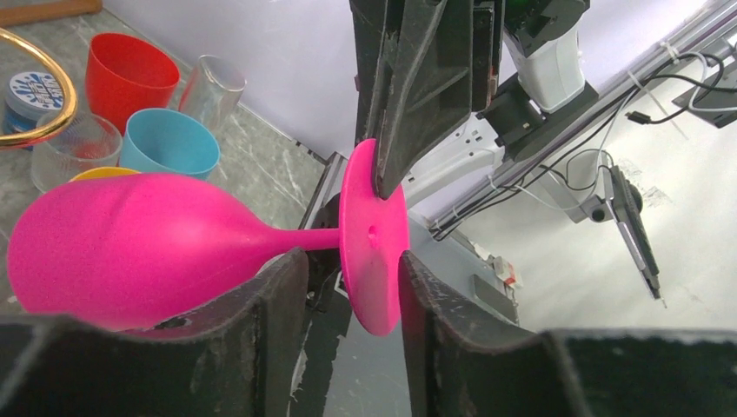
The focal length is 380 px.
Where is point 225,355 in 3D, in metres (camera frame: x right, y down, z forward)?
(-0.024, 0.025, 0.063)

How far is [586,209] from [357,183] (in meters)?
0.77

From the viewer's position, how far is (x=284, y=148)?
2.385 feet

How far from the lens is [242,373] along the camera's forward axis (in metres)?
0.07

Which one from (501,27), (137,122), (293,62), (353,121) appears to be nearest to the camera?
(501,27)

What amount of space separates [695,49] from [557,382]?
774 millimetres

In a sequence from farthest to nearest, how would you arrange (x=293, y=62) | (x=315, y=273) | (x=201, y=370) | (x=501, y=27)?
(x=293, y=62) → (x=315, y=273) → (x=501, y=27) → (x=201, y=370)

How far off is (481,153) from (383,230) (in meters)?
0.38

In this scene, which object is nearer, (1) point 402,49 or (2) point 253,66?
(1) point 402,49

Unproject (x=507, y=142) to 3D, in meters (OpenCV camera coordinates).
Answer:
(0.181, -0.088, 0.483)

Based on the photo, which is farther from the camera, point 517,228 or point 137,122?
point 517,228

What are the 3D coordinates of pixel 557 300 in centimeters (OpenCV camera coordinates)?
(67.0, 31.4, 131.4)

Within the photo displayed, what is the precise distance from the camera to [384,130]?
14.4cm

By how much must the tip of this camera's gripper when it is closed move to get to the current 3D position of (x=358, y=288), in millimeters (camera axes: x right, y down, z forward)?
(3, 7, -31)

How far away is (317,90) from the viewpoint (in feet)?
2.43

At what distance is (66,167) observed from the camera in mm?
351

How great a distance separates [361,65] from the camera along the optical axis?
0.16m

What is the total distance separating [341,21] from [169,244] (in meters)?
0.61

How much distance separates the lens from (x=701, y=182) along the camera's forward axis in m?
0.95

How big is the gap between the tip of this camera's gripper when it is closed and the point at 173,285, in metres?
0.07

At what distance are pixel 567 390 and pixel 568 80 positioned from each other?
0.46 metres

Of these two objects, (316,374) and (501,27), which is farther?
(316,374)

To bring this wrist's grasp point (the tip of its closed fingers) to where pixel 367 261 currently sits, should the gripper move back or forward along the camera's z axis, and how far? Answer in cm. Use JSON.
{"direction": "back", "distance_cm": 2.2}

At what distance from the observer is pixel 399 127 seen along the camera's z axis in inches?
5.77

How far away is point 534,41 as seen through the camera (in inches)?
10.97

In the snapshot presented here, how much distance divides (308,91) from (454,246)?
1.607 feet

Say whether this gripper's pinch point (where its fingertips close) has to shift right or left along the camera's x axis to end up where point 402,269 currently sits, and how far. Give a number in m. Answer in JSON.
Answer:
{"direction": "right", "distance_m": 0.018}
